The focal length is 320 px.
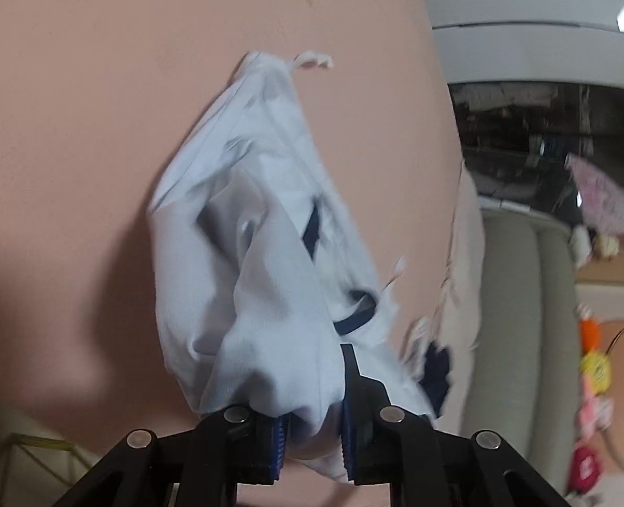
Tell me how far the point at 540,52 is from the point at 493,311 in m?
1.460

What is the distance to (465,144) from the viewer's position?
186.1cm

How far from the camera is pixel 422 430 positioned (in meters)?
0.068

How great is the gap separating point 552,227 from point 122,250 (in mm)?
1792

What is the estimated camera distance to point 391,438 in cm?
7.0

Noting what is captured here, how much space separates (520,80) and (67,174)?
2.057 metres

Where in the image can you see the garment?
[265,289]

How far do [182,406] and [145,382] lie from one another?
0.032 metres

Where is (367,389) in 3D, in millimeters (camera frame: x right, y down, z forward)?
(17, 42, 92)

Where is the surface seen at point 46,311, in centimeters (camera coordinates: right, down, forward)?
(-12.2, 2.5, 10.7)

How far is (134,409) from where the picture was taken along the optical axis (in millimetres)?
143

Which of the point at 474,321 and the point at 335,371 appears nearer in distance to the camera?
the point at 335,371

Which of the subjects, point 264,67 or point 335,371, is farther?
point 264,67

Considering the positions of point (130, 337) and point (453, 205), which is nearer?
point (130, 337)

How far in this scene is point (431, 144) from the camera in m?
0.734

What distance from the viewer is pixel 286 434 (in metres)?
0.083

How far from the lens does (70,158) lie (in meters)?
0.115

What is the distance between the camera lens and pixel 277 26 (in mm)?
234
